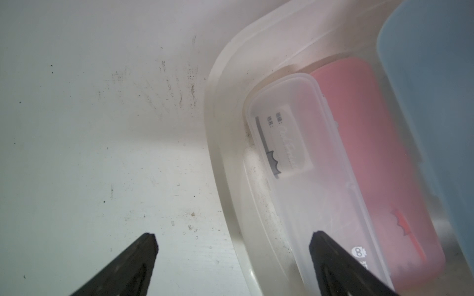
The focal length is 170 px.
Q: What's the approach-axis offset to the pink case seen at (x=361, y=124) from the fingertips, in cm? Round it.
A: I'd say 10 cm.
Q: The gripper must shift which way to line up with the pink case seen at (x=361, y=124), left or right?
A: Hmm, right.
